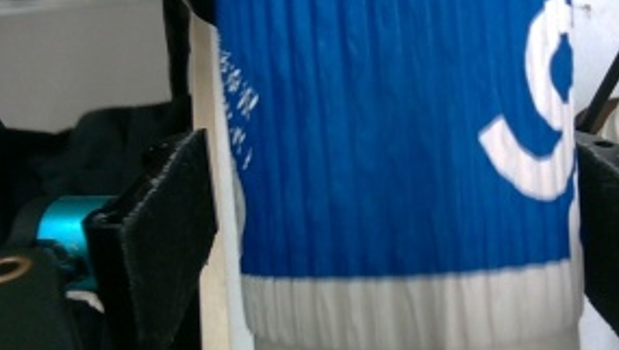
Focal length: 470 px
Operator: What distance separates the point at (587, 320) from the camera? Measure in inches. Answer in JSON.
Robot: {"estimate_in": 8.0}
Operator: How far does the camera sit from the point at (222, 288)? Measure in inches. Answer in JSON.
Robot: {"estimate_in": 8.9}
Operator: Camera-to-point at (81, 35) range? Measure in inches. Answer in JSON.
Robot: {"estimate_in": 55.8}
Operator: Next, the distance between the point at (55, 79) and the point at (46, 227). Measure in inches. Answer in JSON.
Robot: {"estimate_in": 56.2}
